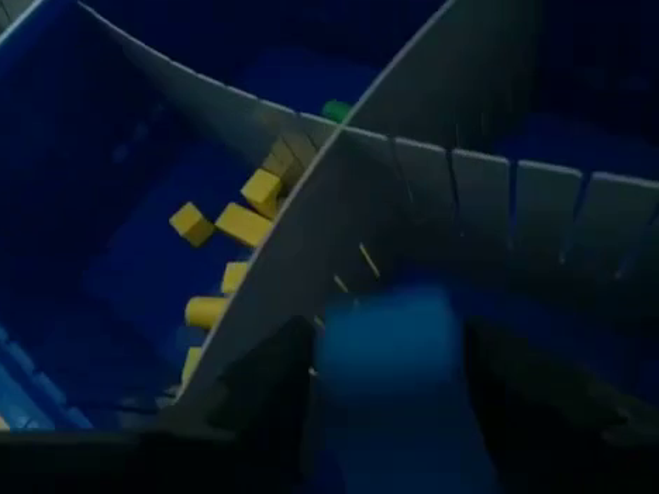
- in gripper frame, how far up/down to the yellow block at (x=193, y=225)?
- 0.075 m down
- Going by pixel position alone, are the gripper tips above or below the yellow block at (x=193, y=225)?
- below
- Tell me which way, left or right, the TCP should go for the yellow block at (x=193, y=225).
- left
